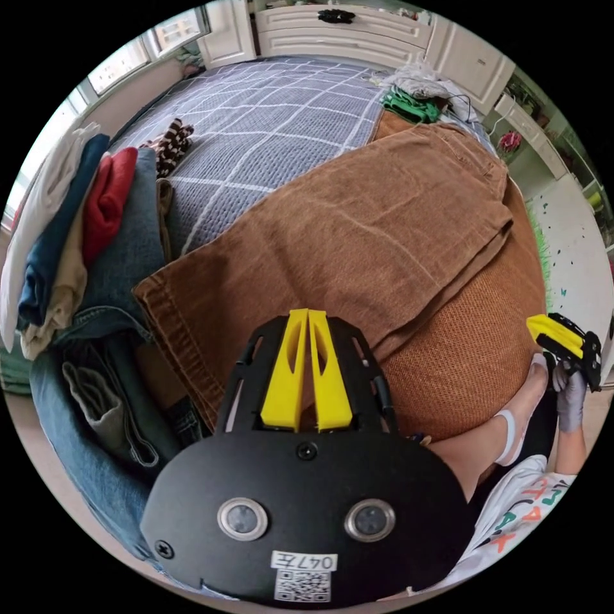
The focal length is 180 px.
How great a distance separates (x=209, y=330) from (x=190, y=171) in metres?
0.48

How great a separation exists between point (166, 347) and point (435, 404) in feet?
1.56

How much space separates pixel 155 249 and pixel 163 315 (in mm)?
123

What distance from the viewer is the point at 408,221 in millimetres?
328

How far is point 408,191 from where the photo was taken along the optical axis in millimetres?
348

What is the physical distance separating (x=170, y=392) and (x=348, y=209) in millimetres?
476

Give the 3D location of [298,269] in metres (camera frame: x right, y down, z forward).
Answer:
(-0.015, -0.064, 0.304)

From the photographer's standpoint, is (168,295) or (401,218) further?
(401,218)

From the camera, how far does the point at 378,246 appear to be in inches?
12.37

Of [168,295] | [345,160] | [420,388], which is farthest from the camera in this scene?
[345,160]

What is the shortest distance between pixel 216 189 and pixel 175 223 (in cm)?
13.0

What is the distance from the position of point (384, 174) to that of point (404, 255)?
0.24 metres

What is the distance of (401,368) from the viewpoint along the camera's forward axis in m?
0.28

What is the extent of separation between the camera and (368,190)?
1.132ft

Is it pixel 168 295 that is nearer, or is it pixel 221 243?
pixel 168 295

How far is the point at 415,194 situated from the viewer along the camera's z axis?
345mm

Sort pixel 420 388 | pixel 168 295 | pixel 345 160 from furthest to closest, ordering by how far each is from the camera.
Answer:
1. pixel 345 160
2. pixel 420 388
3. pixel 168 295

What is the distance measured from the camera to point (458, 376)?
0.922ft

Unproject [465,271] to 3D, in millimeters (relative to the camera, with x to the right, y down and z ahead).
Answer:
(352, -81, 305)

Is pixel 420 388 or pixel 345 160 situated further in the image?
pixel 345 160

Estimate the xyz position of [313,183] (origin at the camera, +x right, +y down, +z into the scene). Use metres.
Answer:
(0.014, -0.272, 0.345)

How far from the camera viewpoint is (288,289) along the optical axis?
0.974 feet

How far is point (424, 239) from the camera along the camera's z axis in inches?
12.64
